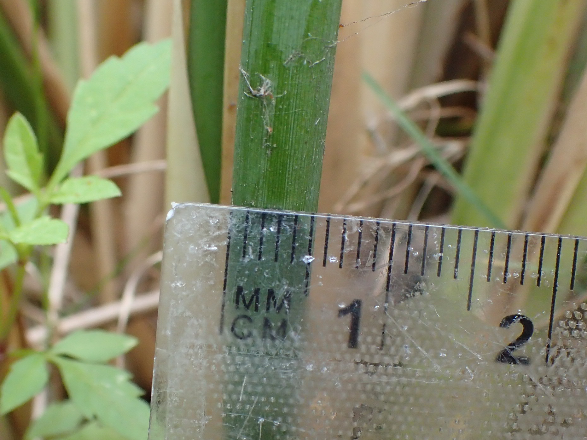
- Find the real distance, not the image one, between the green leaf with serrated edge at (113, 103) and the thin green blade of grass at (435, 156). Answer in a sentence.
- A straight line from the green leaf with serrated edge at (113, 103) to the thin green blade of grass at (435, 156) would be 2.9 cm long.
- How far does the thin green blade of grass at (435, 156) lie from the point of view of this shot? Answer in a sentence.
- In this image, the depth of the thin green blade of grass at (435, 156) is roughly 8.4 cm.
